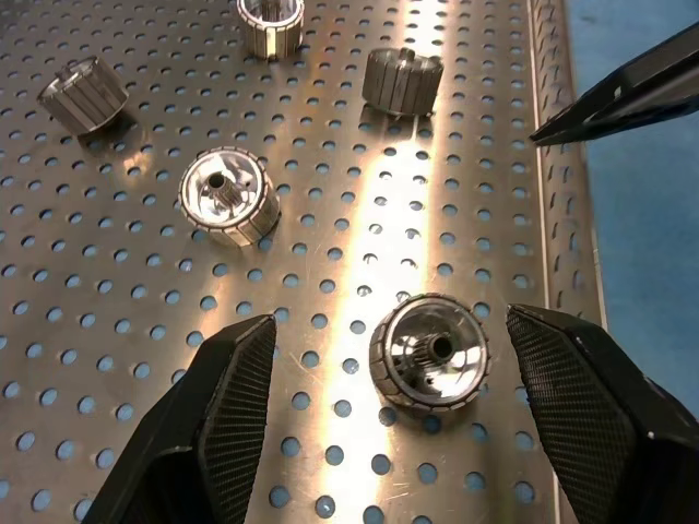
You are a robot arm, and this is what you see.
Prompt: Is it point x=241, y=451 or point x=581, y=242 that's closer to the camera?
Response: point x=241, y=451

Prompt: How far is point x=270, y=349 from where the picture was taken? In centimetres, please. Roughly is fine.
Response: 10 cm

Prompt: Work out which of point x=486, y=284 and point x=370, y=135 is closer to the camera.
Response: point x=486, y=284

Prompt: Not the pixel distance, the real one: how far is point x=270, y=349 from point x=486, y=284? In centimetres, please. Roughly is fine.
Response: 10 cm

